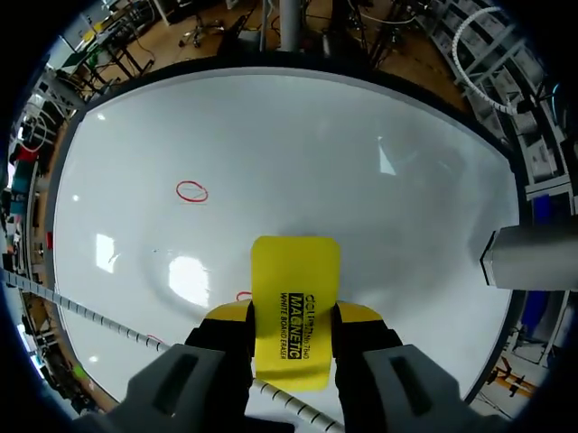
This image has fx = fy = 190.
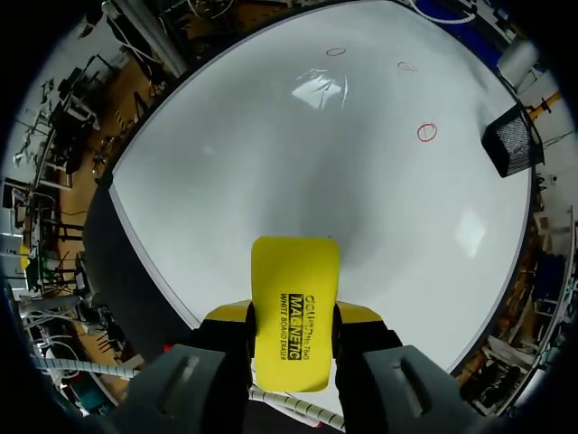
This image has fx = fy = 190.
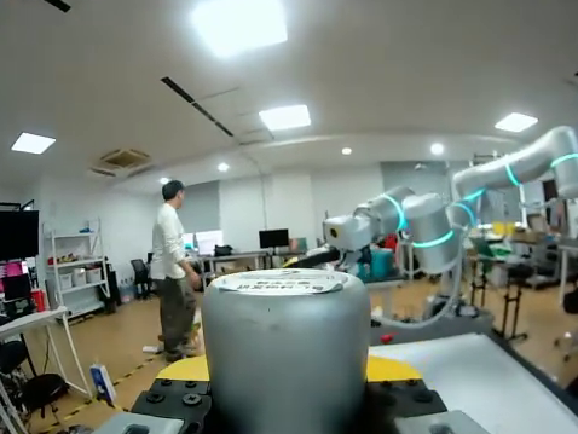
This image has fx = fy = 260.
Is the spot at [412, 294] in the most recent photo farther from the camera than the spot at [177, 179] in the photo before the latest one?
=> yes
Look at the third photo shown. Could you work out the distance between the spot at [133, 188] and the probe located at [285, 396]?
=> about 5.88 meters
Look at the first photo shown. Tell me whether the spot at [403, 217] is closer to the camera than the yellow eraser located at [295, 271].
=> no
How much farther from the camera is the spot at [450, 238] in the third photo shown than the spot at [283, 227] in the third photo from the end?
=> 0.33 meters
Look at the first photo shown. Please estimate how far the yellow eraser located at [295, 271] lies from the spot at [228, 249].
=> about 0.07 meters
